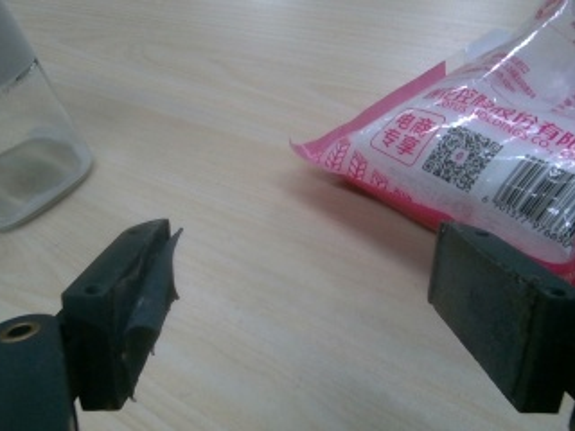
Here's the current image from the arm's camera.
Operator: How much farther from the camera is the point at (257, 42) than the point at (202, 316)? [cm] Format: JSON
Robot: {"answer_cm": 14.4}
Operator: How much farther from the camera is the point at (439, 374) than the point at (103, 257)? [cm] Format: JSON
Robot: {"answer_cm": 6.8}
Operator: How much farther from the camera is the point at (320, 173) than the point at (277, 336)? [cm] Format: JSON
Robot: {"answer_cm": 5.5}
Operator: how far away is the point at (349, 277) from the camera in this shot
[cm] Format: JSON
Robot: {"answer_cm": 17.1}
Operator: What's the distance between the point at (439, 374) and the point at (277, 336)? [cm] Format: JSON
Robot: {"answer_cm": 6.1}
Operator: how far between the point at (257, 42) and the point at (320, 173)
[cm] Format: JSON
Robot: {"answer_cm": 15.4}
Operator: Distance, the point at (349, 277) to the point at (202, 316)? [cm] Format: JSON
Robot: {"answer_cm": 6.5}
